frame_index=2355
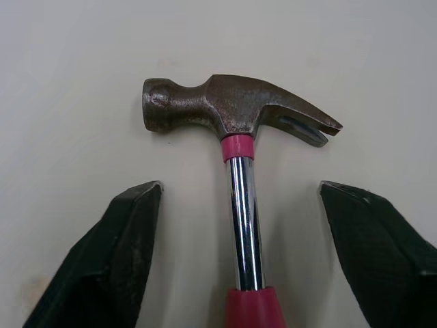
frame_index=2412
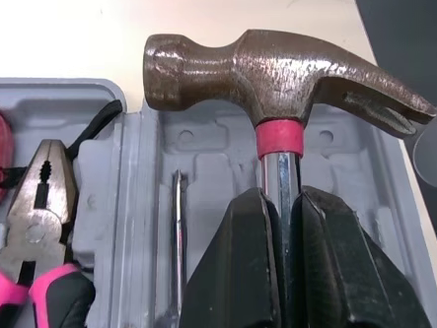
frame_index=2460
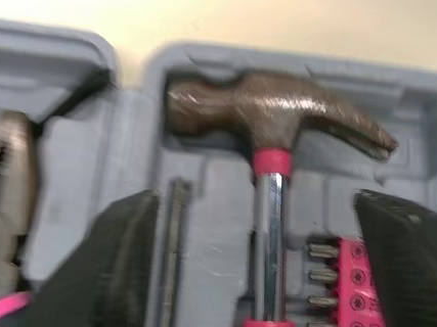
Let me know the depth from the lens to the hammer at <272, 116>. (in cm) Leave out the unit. 13.4
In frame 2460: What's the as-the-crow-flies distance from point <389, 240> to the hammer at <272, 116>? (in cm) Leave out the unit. 6.0
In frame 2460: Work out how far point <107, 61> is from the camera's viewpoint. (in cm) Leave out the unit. 13.5
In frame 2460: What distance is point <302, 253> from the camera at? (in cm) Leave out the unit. 12.9
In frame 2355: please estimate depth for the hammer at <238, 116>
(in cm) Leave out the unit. 9.8
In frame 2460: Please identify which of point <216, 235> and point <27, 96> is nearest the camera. point <216, 235>
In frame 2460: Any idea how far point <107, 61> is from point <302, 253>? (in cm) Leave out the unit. 9.0
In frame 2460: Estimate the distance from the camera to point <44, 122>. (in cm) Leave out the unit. 13.5
